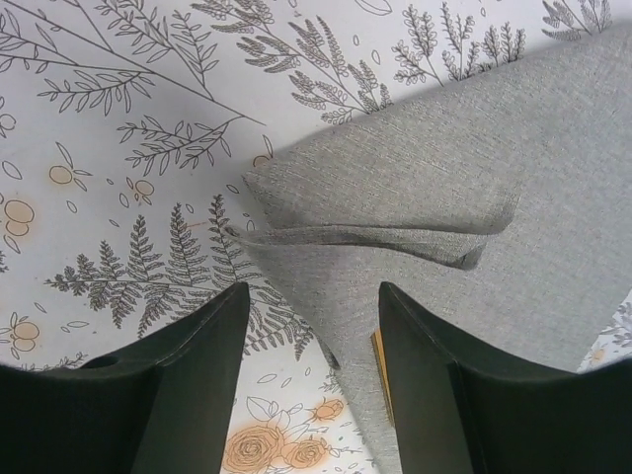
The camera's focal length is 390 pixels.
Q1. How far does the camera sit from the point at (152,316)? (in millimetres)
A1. 202 mm.

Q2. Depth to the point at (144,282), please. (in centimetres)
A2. 19.5 cm.

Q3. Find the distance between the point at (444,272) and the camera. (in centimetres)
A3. 24.7 cm.

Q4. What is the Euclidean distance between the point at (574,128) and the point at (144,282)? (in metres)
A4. 0.269 m.

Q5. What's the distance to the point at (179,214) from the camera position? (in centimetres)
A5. 18.8 cm.

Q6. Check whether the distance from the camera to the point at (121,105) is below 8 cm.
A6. No.

